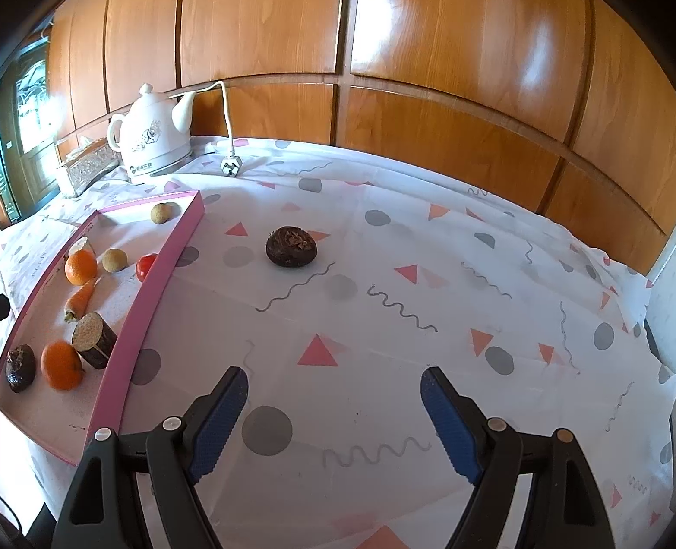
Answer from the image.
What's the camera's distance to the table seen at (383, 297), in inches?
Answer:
Its depth is about 8.8 inches.
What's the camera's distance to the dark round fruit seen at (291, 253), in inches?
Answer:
Its depth is about 8.8 inches.
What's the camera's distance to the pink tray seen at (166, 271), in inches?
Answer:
Its depth is about 7.9 inches.
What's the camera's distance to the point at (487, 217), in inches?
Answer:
Its depth is about 13.7 inches.
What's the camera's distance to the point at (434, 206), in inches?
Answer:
Its depth is about 11.7 inches.
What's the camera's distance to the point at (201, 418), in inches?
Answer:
Its depth is about 2.7 inches.
